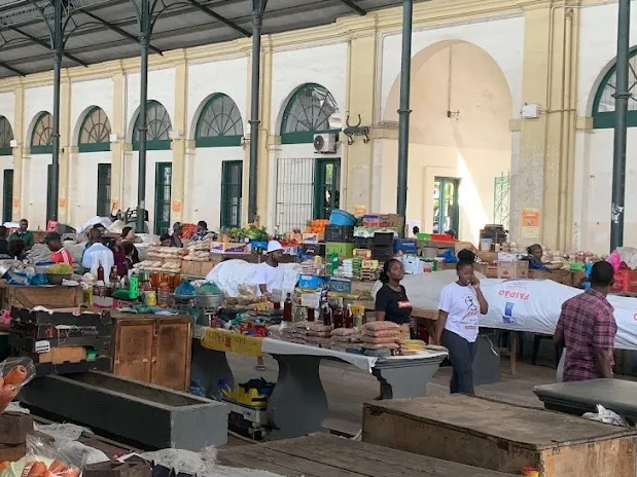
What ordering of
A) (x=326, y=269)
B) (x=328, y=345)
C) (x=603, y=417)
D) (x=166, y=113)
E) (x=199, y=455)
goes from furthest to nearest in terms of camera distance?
(x=166, y=113), (x=326, y=269), (x=328, y=345), (x=603, y=417), (x=199, y=455)

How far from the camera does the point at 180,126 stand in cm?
2677

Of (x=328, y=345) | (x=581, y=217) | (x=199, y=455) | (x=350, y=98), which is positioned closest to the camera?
(x=199, y=455)

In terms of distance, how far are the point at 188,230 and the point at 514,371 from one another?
9.87 metres

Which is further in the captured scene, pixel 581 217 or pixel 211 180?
pixel 211 180

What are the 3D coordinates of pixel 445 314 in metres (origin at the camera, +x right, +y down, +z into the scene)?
(1.02, 0.61, 7.94)

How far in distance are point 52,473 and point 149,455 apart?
25.0 inches

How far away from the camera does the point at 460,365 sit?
25.7ft

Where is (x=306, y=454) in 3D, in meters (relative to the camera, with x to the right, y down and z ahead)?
(-0.05, 0.82, 3.74)

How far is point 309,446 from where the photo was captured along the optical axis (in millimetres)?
3880

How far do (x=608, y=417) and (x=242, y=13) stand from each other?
21.1m

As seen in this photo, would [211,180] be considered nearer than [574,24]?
No

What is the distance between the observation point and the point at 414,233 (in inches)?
767

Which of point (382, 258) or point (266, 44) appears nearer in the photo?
point (382, 258)

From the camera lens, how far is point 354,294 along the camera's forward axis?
1056cm

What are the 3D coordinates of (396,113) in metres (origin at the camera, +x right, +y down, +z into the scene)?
(1.75, -2.82, 22.09)

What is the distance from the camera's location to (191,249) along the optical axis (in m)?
16.6

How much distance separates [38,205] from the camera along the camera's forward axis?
3178 centimetres

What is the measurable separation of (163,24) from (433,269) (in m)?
15.2

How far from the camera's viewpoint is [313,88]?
23.9 metres

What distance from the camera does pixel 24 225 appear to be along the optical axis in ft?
76.4

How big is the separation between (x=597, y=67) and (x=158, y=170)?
13.5m

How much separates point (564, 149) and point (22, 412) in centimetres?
1660
